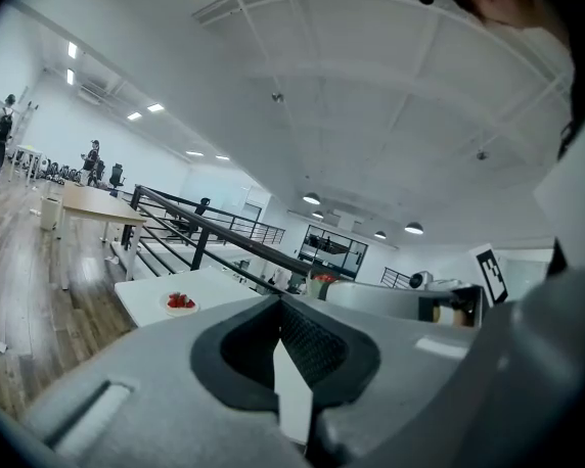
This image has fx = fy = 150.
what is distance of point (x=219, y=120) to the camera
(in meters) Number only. 2.17
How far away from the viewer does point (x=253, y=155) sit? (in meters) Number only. 3.50
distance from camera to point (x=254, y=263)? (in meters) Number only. 8.75
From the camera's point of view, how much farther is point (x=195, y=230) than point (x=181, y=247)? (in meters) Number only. 0.46
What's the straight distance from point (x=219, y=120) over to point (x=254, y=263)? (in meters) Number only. 7.64
